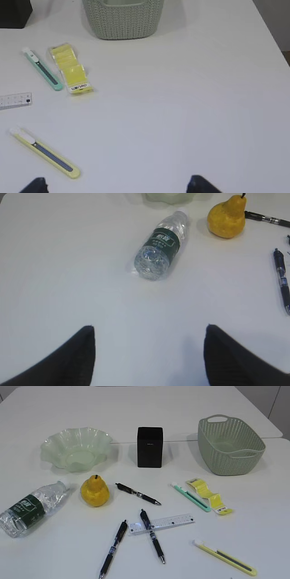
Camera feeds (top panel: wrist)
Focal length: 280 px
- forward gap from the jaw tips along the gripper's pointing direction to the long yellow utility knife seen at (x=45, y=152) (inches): 9.2
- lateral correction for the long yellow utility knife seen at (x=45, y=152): left
